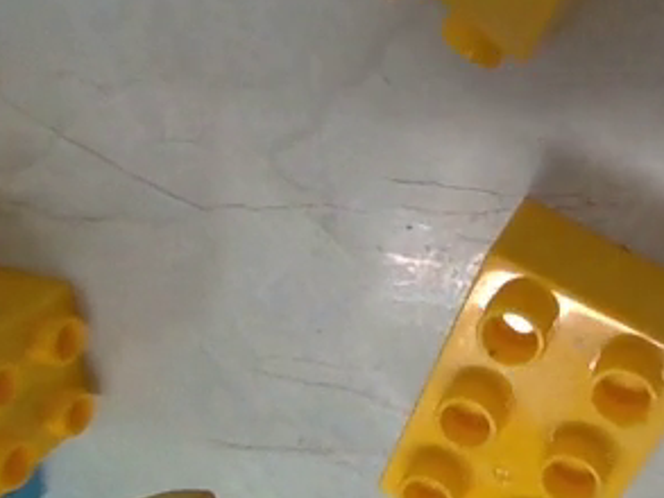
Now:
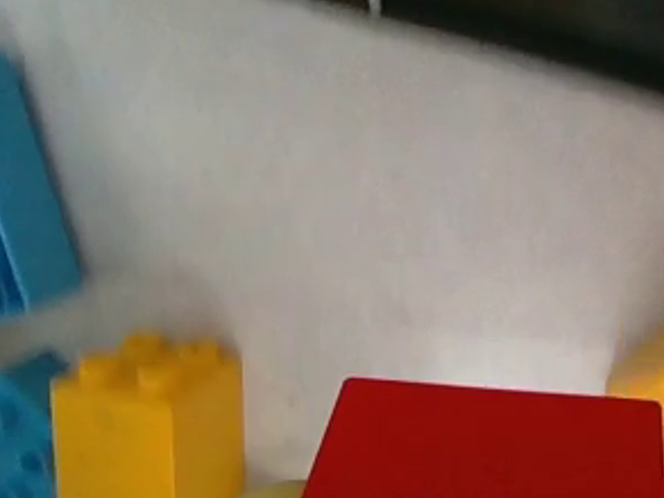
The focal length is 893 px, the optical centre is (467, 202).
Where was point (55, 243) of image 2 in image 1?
out of view
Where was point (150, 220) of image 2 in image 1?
out of view
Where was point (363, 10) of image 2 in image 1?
out of view
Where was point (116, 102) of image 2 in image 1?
out of view
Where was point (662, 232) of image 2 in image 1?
out of view
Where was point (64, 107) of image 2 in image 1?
out of view
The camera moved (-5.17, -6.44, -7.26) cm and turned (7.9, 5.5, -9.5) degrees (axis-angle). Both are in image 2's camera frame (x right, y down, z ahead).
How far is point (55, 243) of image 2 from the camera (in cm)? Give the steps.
Match in image 1: out of view, so can't triangulate
Depth ≈ 22.0 cm
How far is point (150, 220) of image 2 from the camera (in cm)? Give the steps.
Match in image 1: out of view, so can't triangulate
Depth ≈ 22.3 cm
